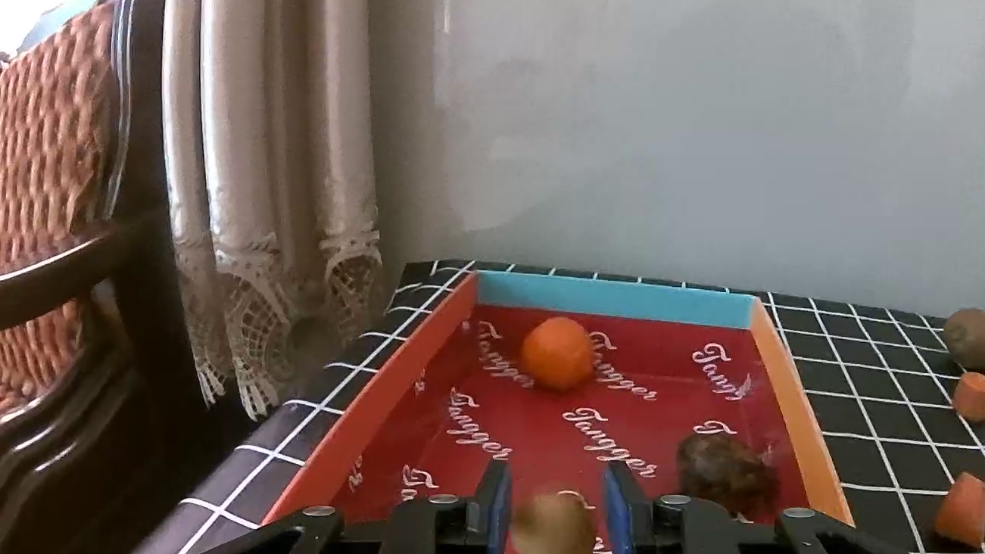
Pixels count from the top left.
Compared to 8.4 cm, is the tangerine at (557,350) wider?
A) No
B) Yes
A

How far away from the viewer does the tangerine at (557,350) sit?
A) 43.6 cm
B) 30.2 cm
B

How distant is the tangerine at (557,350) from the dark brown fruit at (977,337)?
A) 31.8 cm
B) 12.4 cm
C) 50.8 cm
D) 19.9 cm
A

